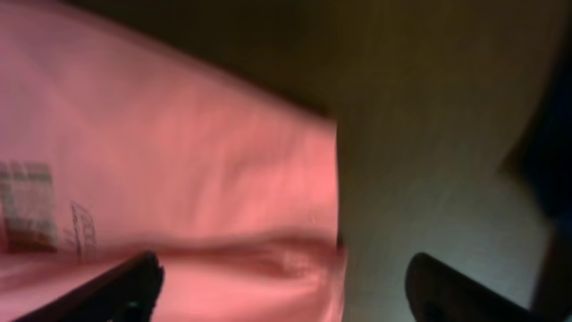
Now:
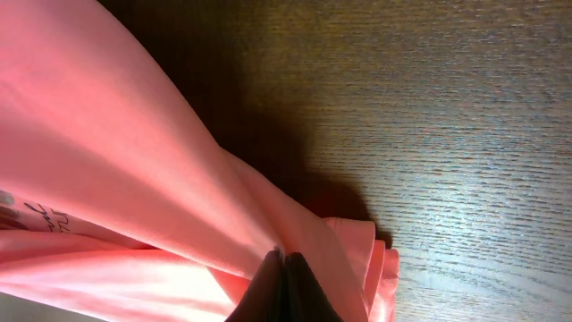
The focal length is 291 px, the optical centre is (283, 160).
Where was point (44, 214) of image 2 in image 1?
[90, 247]
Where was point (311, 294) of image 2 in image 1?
on the gripper
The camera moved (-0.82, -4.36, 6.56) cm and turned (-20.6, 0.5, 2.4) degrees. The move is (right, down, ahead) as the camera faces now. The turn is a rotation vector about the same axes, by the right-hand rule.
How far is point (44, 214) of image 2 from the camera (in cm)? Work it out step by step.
Match in image 1: (90, 247)
Lens distortion: small
Corrected for the turn = (90, 247) rotated by (20.6, -0.5, -2.4) degrees = (97, 148)
Parallax in y = 148 - 214 = -66 px
Pixels from centre = 148 - 160 = -12 px
Depth = (focal length * move down - pixels from centre * move ahead) / parallax = (291 * (-4.36) - (-12) * 6.56) / (-66) = (-1268.76 - (-78.72)) / (-66) = -1190.04 / (-66) = 18.0 cm
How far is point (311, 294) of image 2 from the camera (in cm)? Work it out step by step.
Match in image 1: it moves with the camera, so can't triangulate
Depth ≈ 6.4 cm
